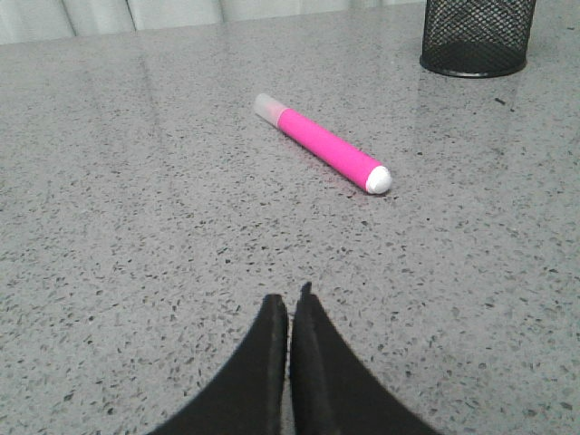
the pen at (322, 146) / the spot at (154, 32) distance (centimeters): 37
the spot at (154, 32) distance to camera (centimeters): 54
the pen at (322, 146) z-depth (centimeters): 26
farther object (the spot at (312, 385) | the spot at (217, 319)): spot at (217, 319)
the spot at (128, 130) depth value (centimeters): 32
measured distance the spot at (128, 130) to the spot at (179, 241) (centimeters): 14
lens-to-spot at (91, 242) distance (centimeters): 22
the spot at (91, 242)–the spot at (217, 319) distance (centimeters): 9
